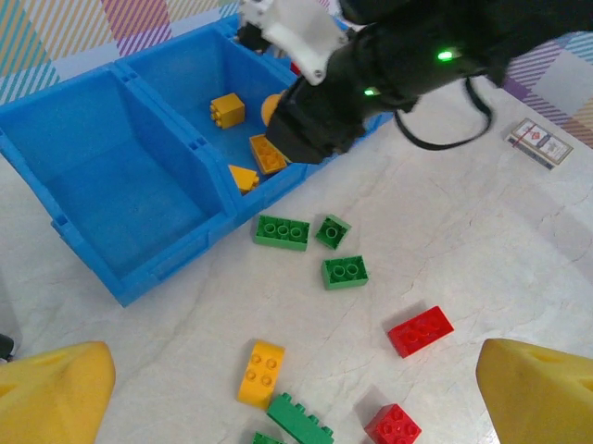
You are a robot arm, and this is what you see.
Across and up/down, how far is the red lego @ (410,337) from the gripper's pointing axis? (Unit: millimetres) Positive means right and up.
(128, -209)
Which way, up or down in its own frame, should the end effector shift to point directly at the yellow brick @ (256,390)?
down
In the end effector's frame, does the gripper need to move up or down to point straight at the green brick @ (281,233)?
down
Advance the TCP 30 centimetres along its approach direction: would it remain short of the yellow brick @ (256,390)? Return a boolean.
False
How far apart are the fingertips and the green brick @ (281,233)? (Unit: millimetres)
349
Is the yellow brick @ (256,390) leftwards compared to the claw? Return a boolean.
True
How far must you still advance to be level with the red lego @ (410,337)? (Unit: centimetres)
22.9
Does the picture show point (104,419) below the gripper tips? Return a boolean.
True
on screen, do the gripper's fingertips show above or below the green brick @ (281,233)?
Below
